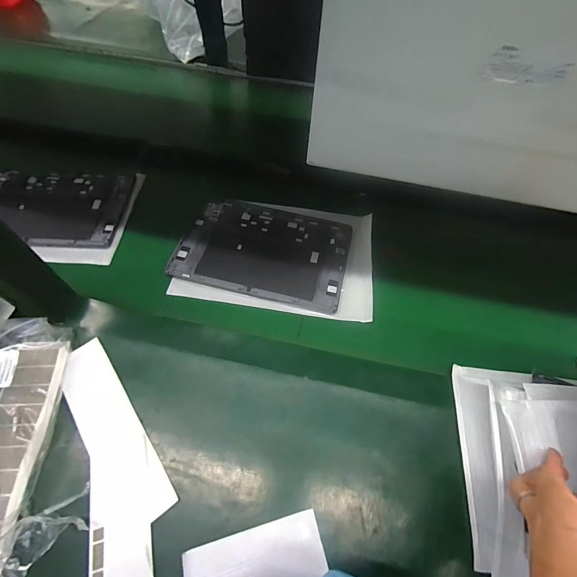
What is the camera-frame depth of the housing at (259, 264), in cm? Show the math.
Edge pixels: (183, 237), (345, 271)
Physical span parallel to the image plane ≈ 25.6 cm
Apparent span = √((345 - 183)² + (271 - 237)²) = 166 px
Focal length ≈ 320 px
Depth = focal length × physical span / apparent span = 320 × 25.6 / 166 = 49.3 cm
